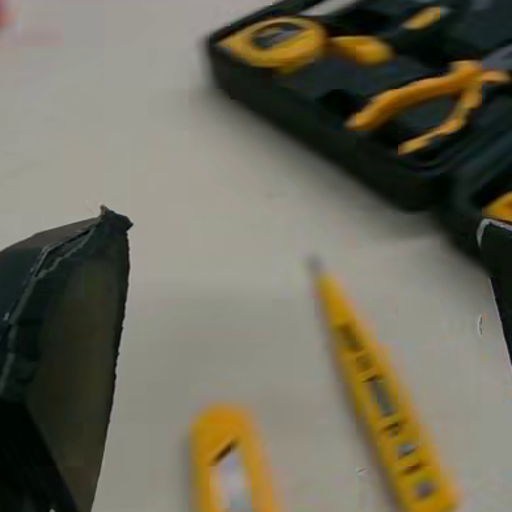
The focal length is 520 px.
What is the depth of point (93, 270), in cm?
7.4
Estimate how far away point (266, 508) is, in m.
0.187
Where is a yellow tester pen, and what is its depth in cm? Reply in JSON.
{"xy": [422, 487], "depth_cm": 18.7}
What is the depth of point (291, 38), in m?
0.345
